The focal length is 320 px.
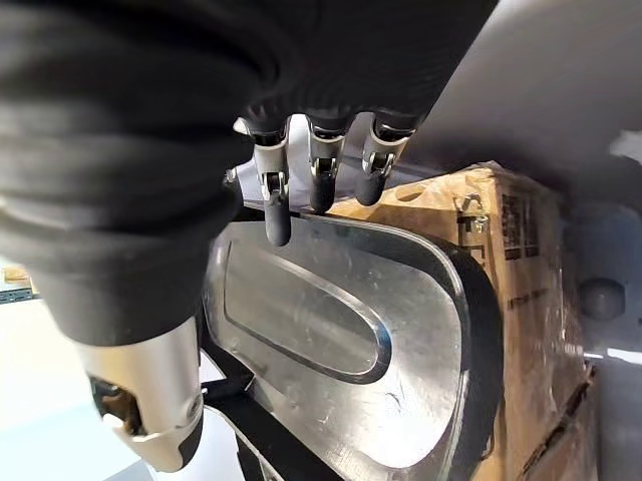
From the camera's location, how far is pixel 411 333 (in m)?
0.159

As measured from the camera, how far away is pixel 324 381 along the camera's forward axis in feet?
0.692

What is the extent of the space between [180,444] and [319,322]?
133 mm

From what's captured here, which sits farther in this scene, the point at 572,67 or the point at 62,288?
the point at 572,67

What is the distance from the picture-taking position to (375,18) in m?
0.054

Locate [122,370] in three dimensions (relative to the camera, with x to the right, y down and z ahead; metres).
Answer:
(-0.040, 0.025, 0.069)

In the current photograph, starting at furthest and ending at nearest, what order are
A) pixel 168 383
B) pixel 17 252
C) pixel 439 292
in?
pixel 439 292 → pixel 168 383 → pixel 17 252

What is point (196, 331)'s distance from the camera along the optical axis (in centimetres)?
7.9

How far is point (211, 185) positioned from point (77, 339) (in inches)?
1.62

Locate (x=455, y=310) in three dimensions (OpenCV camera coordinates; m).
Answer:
(0.066, 0.024, 0.139)

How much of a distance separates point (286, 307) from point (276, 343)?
0.033 metres

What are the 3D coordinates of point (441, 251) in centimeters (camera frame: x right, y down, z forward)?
(6.2, -0.2, 14.5)

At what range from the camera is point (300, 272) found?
22.1 cm

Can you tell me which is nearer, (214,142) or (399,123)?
(214,142)

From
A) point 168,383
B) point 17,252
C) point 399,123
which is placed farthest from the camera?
point 399,123

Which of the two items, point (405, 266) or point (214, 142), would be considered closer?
point (214, 142)

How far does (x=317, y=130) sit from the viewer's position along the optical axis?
135 millimetres

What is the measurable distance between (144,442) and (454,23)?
0.116m

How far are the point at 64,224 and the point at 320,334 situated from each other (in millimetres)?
176

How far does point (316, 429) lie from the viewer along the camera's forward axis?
0.218 m

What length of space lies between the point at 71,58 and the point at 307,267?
182 mm

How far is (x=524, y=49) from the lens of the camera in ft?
0.587

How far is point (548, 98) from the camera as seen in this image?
0.666 ft
